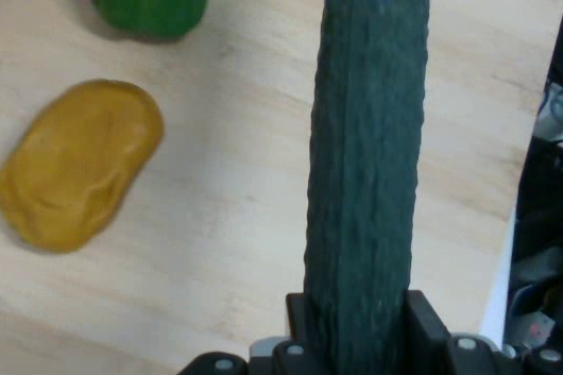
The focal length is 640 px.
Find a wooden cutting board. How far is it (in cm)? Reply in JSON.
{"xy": [211, 244], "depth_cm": 34.3}
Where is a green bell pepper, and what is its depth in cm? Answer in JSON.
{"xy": [152, 16], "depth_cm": 33.8}
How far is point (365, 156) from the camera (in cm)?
17.6
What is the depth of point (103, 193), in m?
0.303
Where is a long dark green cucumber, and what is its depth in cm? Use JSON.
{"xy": [369, 181], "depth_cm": 17.6}
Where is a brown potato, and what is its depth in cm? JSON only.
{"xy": [78, 162], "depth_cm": 29.7}
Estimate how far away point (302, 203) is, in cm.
35.7
